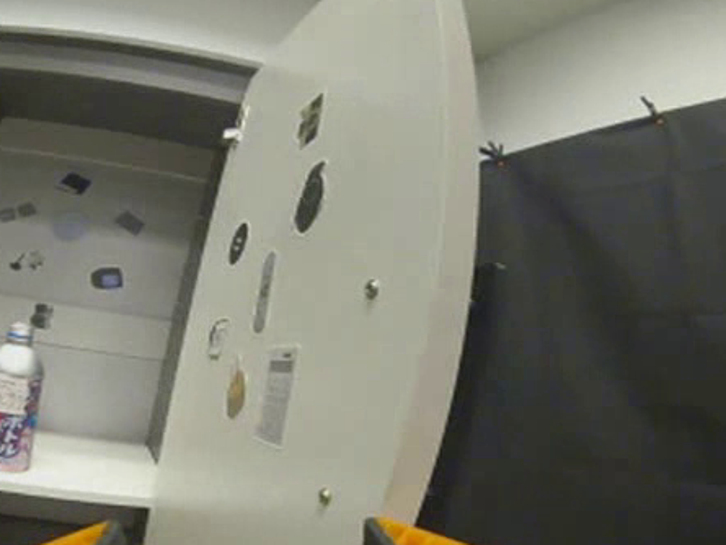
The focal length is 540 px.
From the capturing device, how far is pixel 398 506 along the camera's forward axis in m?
0.129

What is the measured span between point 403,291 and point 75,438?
1.982ft

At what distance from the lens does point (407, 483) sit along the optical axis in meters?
0.131

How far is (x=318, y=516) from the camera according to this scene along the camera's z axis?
0.148 m

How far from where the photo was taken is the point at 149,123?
0.667 meters

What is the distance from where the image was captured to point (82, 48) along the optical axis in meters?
0.477

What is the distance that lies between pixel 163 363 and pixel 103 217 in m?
0.251

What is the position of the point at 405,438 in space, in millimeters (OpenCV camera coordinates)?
(13, 49, 132)

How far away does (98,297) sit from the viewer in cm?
63.3

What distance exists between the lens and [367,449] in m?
0.141

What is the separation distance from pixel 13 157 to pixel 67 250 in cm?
18.6

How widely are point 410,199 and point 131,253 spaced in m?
0.610

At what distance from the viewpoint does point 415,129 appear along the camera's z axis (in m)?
0.169

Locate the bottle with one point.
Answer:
[7, 397]

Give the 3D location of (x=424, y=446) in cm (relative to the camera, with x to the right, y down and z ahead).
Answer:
(1.9, 5.3, 13.4)
